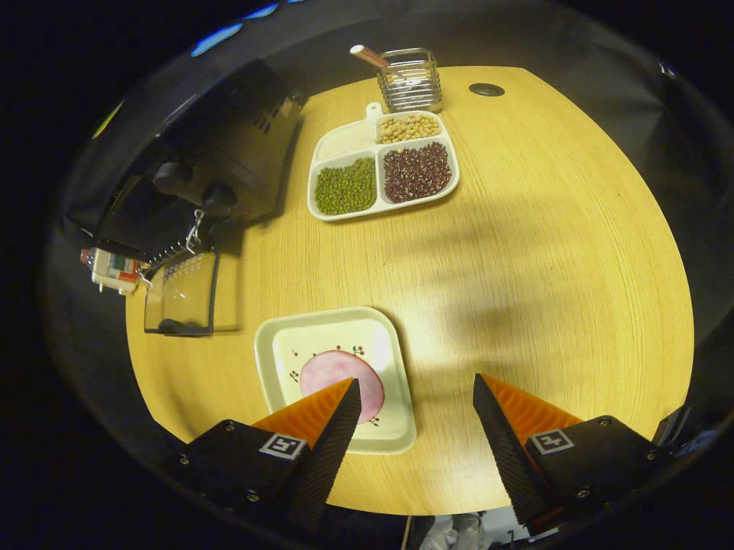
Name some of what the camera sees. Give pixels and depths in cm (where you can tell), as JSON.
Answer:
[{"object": "oven", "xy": [219, 153]}, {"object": "square plate", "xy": [287, 344], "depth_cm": 26.4}]

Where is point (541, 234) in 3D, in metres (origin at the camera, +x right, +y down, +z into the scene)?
(0.167, -0.046, 0.192)

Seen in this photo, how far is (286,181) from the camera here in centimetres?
34.0

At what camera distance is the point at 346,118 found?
0.354 m

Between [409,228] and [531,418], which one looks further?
[409,228]

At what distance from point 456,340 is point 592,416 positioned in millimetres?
181

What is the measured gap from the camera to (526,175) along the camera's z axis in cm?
21.3

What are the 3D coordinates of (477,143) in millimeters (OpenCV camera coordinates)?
(134, -198, 253)

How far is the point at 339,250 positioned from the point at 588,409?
326mm

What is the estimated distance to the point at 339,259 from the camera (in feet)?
0.873

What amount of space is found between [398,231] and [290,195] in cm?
18.1

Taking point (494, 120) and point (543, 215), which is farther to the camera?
point (494, 120)

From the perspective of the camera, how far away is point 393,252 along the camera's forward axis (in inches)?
9.66

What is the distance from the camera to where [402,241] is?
246 mm

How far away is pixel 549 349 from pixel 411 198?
0.215 m

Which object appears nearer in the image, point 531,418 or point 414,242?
point 531,418

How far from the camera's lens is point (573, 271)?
0.170 m

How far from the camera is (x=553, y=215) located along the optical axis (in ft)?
0.626
